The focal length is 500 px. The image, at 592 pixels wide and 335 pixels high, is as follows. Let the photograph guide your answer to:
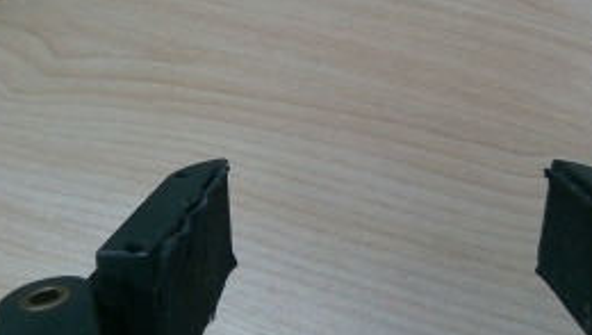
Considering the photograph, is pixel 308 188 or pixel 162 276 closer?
pixel 162 276

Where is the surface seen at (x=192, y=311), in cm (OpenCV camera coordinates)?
(-1.7, 2.3, 8.3)

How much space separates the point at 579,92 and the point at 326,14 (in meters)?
0.120

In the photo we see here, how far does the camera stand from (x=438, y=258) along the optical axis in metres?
0.159

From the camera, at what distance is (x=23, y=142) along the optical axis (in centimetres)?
21.2

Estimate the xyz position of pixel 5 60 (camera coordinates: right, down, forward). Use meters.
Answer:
(-0.136, -0.051, 0.245)

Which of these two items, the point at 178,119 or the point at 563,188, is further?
the point at 178,119

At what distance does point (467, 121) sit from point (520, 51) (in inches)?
1.97

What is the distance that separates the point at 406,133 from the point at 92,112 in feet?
0.433

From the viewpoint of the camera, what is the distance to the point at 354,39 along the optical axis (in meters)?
0.226

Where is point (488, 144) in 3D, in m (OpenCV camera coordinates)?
(0.074, -0.009, 0.183)

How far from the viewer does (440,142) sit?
18.6cm

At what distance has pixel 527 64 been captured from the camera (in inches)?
8.07

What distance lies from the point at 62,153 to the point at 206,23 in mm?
90

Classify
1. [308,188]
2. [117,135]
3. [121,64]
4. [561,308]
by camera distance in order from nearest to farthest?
[561,308] < [308,188] < [117,135] < [121,64]

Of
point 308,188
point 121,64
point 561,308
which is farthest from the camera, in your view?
point 121,64

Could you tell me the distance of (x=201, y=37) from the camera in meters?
0.239

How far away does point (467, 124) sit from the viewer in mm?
190

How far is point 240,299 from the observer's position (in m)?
0.160

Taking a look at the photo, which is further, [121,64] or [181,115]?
[121,64]

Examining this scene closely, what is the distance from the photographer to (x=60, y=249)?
7.07 inches

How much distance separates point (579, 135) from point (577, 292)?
0.117 meters

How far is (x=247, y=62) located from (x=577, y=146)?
5.59 inches
